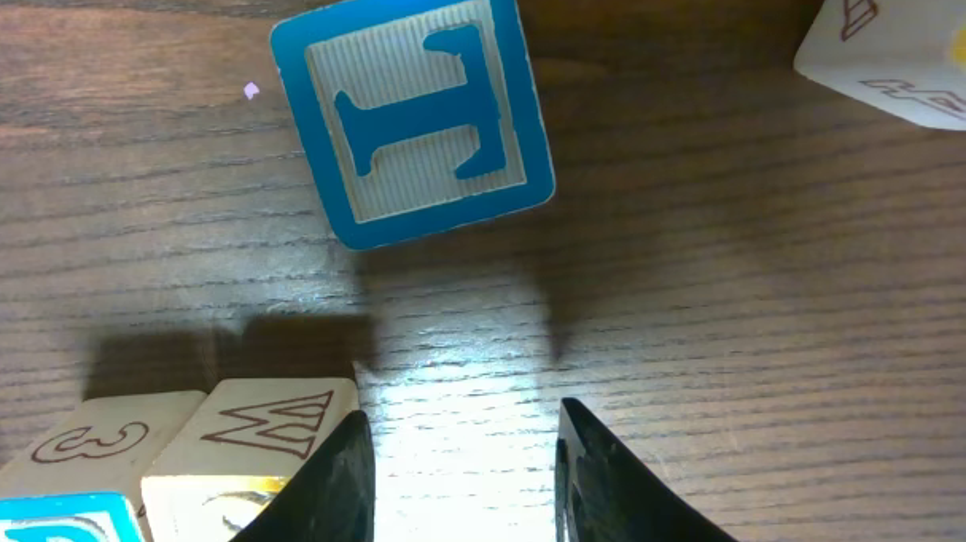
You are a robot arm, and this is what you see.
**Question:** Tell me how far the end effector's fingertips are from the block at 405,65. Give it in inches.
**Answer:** 2.6 in

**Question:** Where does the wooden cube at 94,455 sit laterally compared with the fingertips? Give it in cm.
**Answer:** 6.4 cm to the left

